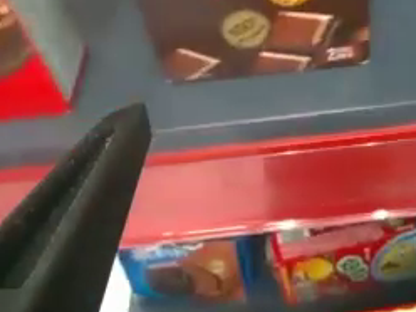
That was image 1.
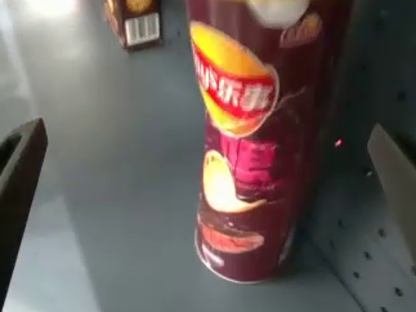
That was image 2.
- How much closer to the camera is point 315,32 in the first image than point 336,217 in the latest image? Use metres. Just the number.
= 0.084
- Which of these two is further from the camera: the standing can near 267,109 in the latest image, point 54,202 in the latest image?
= point 54,202 in the latest image
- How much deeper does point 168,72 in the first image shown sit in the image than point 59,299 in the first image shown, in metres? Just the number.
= 0.121
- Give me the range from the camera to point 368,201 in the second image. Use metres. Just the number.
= 0.242
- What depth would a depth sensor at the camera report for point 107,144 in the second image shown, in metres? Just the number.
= 0.369
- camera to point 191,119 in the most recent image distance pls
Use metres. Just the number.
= 0.398
